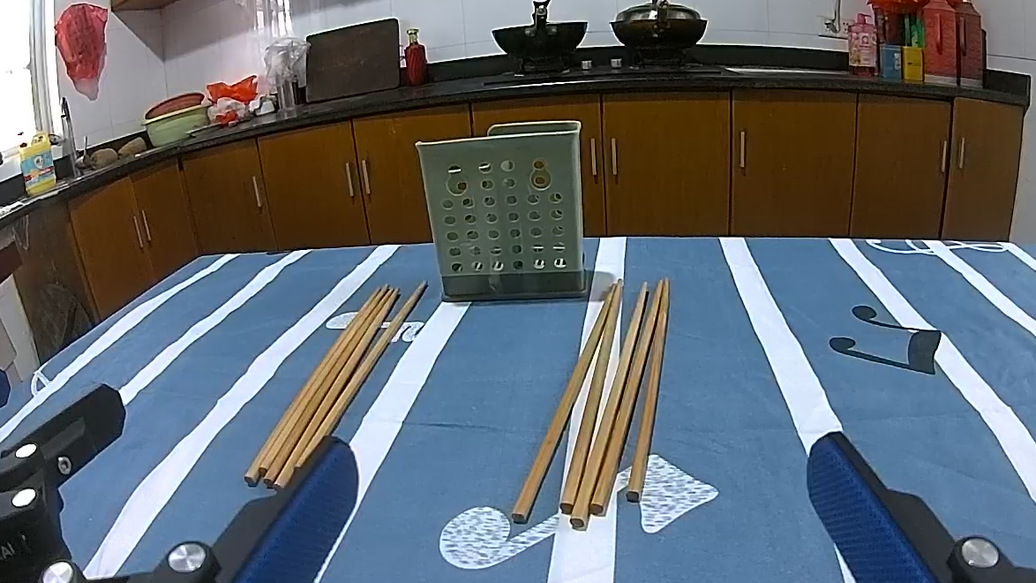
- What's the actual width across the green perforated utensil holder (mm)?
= 129
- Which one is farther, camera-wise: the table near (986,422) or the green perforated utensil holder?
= green perforated utensil holder
